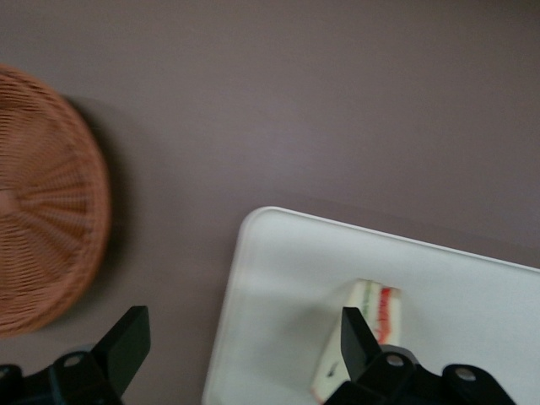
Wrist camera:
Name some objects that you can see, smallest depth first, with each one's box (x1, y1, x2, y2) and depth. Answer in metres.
1. white plastic tray: [203, 208, 540, 405], 0.369 m
2. brown wicker basket: [0, 65, 111, 337], 0.378 m

